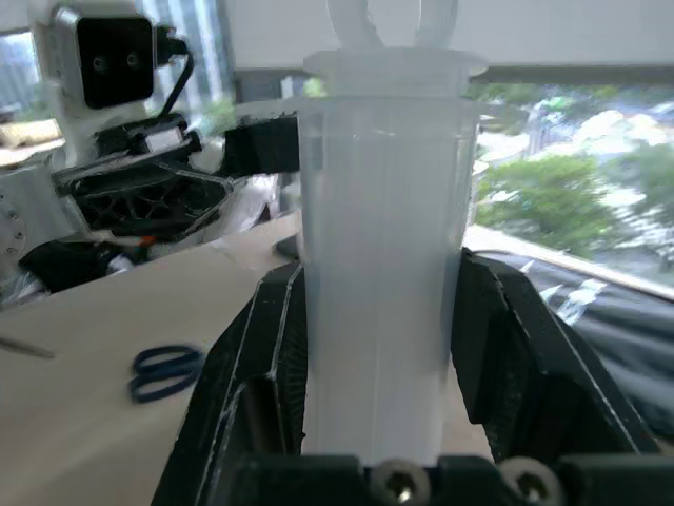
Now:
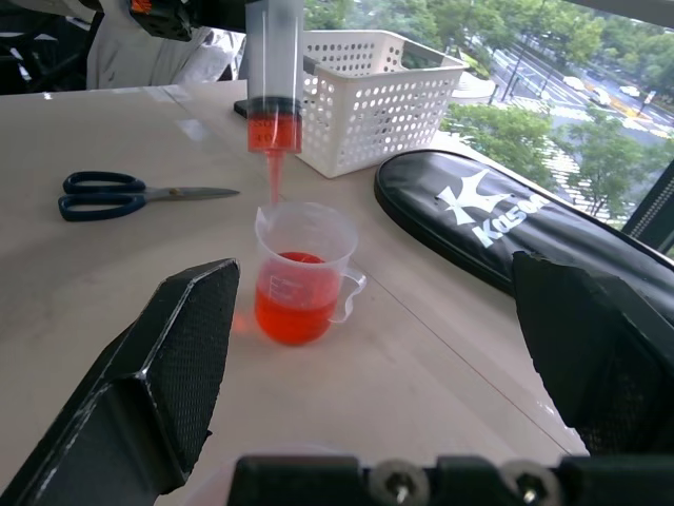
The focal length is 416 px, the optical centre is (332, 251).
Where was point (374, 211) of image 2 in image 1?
hidden
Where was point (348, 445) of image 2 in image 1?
out of view
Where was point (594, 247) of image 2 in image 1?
[670, 332]
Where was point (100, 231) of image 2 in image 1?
[166, 409]
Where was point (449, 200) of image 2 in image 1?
hidden
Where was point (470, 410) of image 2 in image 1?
out of view
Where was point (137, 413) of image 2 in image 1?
on the gripper
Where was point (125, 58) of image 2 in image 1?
hidden
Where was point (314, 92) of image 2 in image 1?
hidden
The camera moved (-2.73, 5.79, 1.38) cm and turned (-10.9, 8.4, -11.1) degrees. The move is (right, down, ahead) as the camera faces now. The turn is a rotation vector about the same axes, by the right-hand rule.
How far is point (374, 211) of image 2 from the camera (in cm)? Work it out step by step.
Match in image 1: hidden, so can't triangulate
Depth: about 47.0 cm
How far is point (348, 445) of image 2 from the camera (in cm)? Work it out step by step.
Match in image 1: out of view, so can't triangulate
Depth: about 26.1 cm
